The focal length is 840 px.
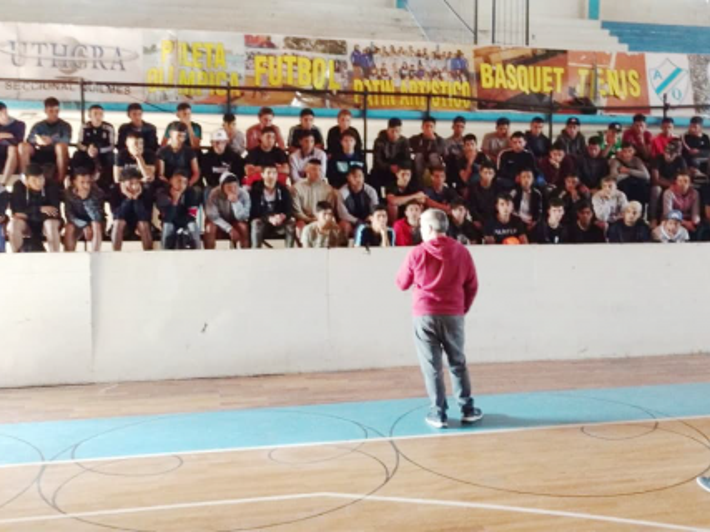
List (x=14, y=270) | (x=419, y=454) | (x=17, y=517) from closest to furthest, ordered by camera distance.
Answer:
(x=17, y=517)
(x=419, y=454)
(x=14, y=270)

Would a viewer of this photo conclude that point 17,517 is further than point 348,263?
No

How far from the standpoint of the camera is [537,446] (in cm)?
536

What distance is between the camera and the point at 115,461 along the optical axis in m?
5.19

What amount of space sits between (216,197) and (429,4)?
265 inches

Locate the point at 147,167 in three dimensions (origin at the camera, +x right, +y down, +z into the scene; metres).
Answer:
(-2.06, -0.98, 8.50)

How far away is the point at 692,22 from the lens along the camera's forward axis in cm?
1499

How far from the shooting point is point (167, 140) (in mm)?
8776

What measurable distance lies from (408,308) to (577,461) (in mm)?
3374

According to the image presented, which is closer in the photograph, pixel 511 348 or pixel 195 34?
pixel 511 348

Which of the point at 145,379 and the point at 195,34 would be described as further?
the point at 195,34

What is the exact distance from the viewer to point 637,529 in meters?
3.93

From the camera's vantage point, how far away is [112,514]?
4.28 metres

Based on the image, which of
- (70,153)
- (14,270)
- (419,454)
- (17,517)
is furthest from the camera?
(70,153)

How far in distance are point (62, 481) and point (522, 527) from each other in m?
2.59

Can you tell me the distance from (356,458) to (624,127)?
307 inches

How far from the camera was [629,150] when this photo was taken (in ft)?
31.0

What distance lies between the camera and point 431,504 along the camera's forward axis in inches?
171

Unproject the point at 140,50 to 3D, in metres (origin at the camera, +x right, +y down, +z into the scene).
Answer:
(-2.53, -2.55, 10.12)

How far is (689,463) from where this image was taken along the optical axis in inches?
195

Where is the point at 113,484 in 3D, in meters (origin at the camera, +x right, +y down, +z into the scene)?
(-1.33, 1.21, 4.75)

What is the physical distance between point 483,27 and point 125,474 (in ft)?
34.1

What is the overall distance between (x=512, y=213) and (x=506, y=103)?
9.27 ft
